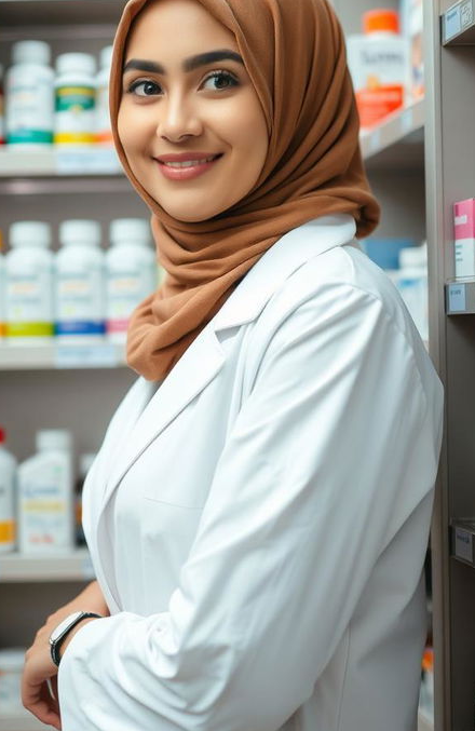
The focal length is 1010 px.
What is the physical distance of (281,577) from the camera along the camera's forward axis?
973 millimetres

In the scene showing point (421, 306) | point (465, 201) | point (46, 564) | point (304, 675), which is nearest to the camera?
point (304, 675)

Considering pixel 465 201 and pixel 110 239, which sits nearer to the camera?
pixel 465 201

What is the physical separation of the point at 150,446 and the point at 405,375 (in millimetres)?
322

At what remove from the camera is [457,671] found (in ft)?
4.82

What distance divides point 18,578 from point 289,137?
1.49 m

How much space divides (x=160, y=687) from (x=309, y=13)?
80cm

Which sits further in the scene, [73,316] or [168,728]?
[73,316]

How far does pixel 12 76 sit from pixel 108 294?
583 millimetres

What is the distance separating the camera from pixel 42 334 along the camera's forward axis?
7.80 ft

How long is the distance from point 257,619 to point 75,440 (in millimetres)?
1823

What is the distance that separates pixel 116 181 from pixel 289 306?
172 centimetres

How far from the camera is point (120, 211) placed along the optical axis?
2721 millimetres

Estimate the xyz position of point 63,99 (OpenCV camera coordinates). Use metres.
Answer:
(-0.42, -0.64, 2.41)

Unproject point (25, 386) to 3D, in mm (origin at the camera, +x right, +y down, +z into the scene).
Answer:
(-577, 56, 2731)

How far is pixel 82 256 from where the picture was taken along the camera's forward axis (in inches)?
92.6

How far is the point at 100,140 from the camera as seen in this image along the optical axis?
7.94 feet

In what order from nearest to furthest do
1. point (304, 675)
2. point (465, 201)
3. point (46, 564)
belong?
point (304, 675), point (465, 201), point (46, 564)

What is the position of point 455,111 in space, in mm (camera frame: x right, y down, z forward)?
(318, -371, 1468)

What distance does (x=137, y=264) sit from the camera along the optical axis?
236 centimetres

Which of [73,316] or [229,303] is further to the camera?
[73,316]

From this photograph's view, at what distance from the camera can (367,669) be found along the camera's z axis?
1.13m

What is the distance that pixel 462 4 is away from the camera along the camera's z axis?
4.54 feet
